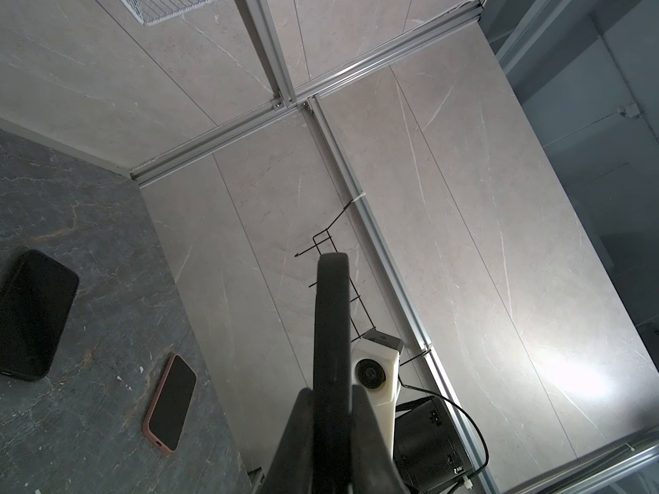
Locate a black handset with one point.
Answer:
[23, 314]

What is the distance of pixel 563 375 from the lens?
690 millimetres

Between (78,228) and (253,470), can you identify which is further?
(253,470)

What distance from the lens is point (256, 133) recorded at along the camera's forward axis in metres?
0.771

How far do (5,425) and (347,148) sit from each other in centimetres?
70.3

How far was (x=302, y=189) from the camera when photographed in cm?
75.7

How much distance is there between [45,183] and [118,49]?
226mm

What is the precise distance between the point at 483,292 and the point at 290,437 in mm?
743

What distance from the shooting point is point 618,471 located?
651 millimetres

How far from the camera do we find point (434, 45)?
2.447ft

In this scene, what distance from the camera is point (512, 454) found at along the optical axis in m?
0.688

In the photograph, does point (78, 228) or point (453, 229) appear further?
point (453, 229)

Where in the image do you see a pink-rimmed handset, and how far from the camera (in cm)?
(169, 401), 52.5 cm

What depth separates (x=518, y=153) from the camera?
2.344ft

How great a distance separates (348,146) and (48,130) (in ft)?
1.923

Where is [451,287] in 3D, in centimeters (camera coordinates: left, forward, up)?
(-29.5, 71.6, -9.0)

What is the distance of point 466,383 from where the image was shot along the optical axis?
27.67 inches

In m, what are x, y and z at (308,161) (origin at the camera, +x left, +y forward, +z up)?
(0.054, 0.760, 0.208)

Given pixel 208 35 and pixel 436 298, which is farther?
pixel 436 298
